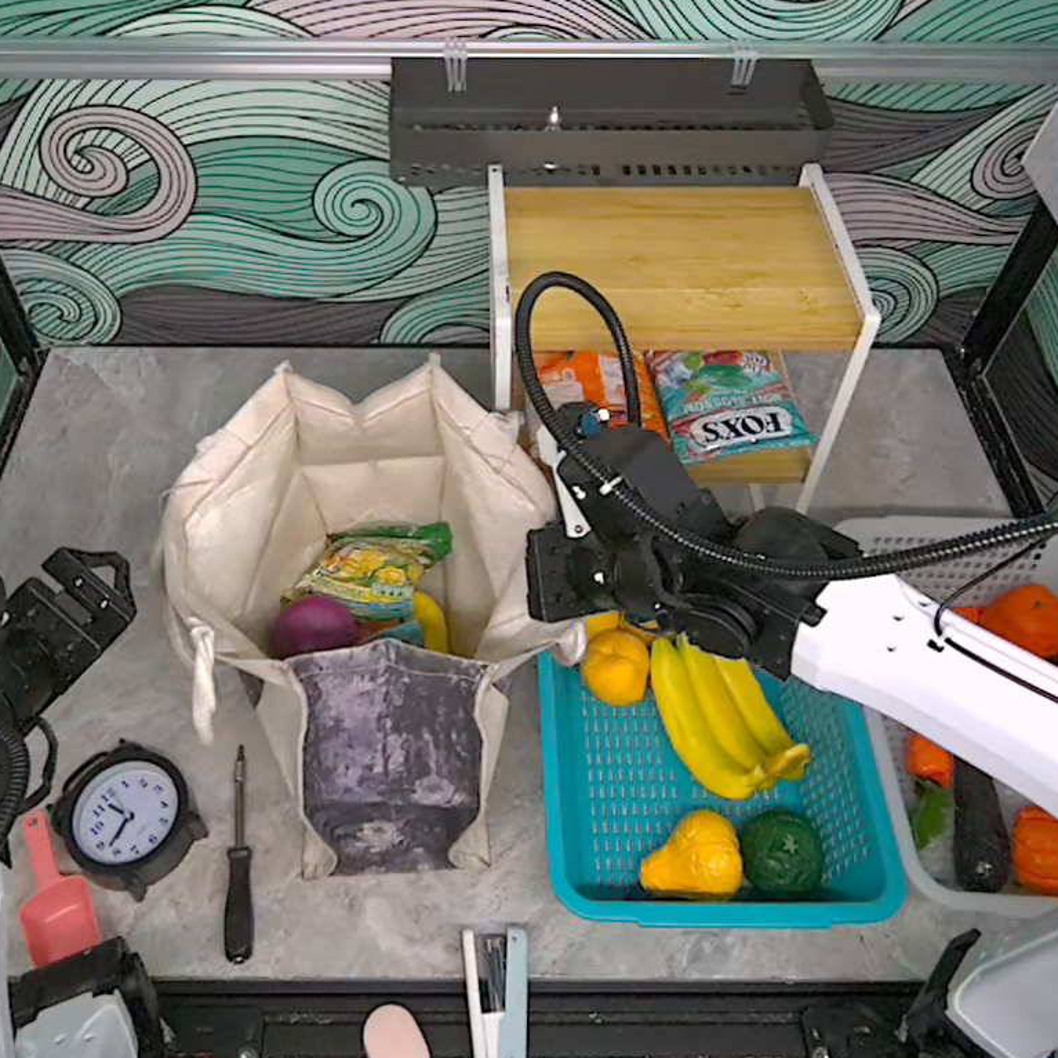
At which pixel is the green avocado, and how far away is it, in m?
(781, 854), 0.798 m
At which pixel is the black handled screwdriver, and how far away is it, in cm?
(240, 868), 83.6 cm
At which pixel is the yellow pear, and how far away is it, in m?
(702, 855), 0.793 m
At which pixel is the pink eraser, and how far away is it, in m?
(395, 1044), 0.743 m
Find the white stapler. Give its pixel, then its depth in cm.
(497, 962), 77.3 cm
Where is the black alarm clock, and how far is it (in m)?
(122, 814), 0.847 m
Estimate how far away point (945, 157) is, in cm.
107.9
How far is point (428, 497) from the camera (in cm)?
97.7
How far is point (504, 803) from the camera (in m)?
0.876
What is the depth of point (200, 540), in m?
0.790
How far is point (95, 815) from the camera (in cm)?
84.8
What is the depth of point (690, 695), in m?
0.911
